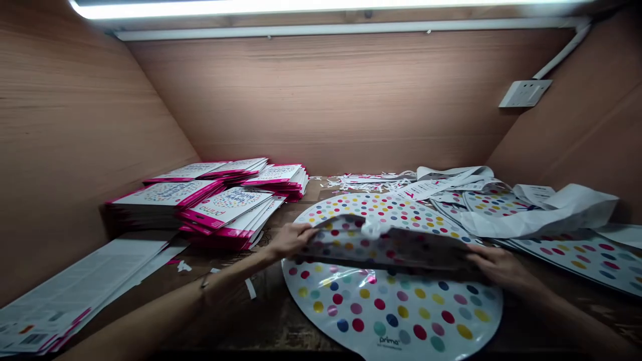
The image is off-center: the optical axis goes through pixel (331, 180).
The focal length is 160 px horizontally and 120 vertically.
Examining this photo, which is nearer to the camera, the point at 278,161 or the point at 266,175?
the point at 266,175

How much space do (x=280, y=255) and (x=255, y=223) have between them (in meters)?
0.16

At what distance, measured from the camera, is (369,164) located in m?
0.69

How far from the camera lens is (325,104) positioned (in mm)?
549

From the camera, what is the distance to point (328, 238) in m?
0.32

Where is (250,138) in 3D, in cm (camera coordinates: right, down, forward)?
(-31.0, -21.3, 60.6)

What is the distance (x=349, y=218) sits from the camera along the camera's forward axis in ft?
1.10

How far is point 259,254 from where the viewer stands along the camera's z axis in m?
0.25

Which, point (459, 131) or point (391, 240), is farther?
point (459, 131)

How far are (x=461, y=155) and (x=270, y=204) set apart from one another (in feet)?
2.87

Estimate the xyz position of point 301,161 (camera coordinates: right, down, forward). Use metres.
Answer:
(-0.122, -0.100, 0.666)

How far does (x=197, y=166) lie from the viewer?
1.813 feet

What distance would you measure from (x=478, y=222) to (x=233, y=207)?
620 mm

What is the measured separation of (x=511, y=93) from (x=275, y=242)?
831mm

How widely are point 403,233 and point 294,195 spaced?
349mm

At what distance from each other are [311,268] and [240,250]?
0.583ft

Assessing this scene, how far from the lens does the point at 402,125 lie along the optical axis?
608 millimetres

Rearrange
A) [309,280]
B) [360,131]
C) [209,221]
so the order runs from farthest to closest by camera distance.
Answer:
[360,131] → [209,221] → [309,280]

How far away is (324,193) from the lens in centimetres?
57.7

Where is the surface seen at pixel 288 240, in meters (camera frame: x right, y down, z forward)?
(-0.072, 0.136, 0.267)

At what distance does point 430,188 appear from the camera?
22.60 inches

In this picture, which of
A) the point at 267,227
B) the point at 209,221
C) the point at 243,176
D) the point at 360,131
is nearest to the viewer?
the point at 209,221

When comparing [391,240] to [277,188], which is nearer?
[391,240]
